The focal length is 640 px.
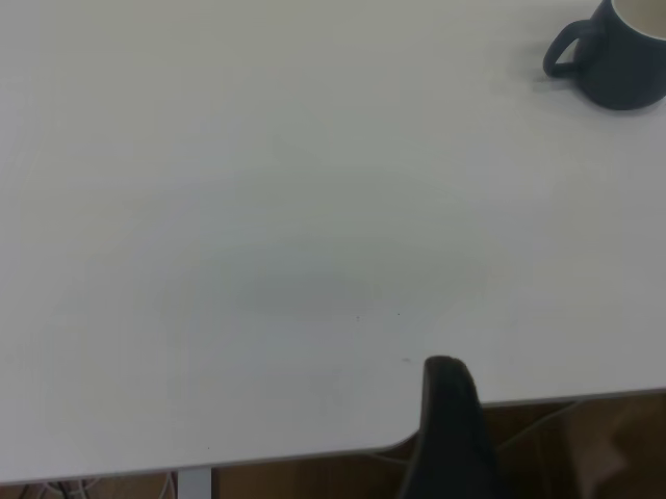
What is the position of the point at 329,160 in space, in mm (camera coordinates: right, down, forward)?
(-9, -85, 554)

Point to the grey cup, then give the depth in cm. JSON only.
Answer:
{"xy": [616, 58], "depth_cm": 52.3}

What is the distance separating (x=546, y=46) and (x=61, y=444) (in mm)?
539

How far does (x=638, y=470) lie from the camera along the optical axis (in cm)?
136.4

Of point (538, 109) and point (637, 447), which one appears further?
point (637, 447)

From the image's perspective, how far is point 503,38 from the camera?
0.616 metres

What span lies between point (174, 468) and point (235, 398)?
0.202ft

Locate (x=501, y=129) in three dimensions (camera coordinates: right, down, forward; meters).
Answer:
(0.143, -0.114, 0.571)

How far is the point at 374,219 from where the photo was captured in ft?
1.737

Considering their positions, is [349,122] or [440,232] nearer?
[440,232]

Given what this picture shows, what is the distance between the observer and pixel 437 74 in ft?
1.957

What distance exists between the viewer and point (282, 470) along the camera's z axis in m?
1.322

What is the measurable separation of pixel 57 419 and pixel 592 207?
448mm

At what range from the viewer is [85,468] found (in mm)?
442

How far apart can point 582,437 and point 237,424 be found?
1.142m

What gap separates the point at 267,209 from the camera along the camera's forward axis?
53.2 centimetres

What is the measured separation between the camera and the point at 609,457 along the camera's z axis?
1.374 metres

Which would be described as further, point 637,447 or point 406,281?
point 637,447
